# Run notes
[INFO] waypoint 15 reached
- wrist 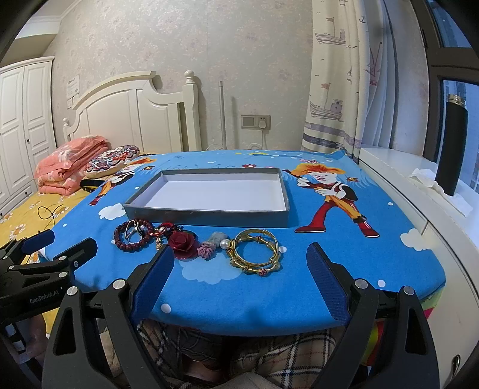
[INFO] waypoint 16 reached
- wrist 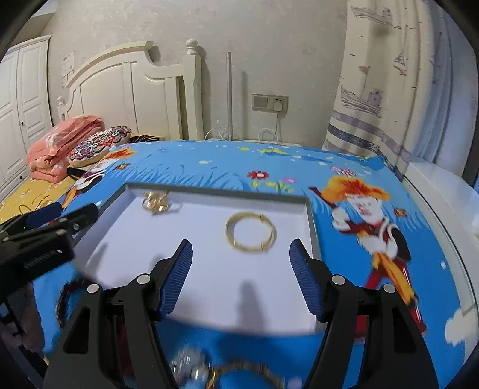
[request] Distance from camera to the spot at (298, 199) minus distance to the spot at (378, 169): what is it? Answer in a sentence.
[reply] That's about -0.14 metres.
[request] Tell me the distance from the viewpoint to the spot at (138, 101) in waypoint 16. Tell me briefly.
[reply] Around 0.86 metres.
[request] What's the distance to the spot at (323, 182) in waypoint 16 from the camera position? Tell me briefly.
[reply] Roughly 0.33 metres.
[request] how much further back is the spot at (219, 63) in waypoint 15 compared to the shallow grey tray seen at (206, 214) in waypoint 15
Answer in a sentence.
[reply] Depth difference is 0.60 metres.
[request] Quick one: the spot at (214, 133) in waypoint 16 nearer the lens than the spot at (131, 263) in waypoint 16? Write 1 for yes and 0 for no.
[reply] 0
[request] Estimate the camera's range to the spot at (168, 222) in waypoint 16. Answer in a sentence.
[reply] The camera is 0.24 metres from the spot at (168, 222) in waypoint 16.
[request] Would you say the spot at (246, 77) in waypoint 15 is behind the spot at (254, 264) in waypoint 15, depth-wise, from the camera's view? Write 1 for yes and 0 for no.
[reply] 1
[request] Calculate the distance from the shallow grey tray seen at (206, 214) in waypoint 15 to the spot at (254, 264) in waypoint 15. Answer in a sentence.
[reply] They're about 0.11 metres apart.
